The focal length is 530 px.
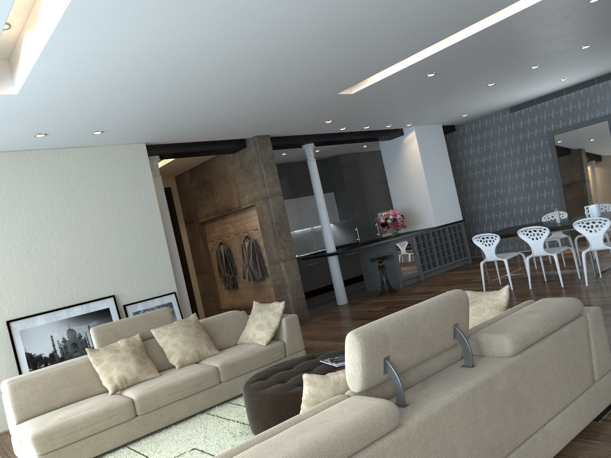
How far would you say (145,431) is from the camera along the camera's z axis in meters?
4.30

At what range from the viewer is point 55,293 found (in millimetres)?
6067

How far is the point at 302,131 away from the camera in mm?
8589

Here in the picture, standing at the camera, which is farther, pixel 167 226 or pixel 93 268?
pixel 167 226

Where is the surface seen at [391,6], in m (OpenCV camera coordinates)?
(0.69, -1.78, 4.22)

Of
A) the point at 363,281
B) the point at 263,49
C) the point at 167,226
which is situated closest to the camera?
the point at 263,49

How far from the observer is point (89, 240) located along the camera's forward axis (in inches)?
251

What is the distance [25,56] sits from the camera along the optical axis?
156 inches

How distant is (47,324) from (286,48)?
4.02 meters

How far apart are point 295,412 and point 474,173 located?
9408mm

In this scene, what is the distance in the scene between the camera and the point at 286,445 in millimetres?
1764

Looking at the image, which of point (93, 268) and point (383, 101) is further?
point (383, 101)

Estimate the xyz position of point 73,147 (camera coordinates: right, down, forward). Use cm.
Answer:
(-281, -99, 641)

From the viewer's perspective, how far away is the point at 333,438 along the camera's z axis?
1786mm

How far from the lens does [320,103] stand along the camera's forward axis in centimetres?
696

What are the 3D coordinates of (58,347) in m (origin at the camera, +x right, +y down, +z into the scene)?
(-2.77, 1.33, 5.92)

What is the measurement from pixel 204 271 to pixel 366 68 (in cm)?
562

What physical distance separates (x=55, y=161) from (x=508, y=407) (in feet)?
18.7

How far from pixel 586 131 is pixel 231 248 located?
688cm

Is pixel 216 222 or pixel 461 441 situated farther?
pixel 216 222

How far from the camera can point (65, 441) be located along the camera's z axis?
392 centimetres

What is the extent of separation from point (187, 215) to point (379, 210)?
4872 millimetres

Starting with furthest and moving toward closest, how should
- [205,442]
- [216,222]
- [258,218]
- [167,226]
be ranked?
[216,222] > [258,218] > [167,226] > [205,442]
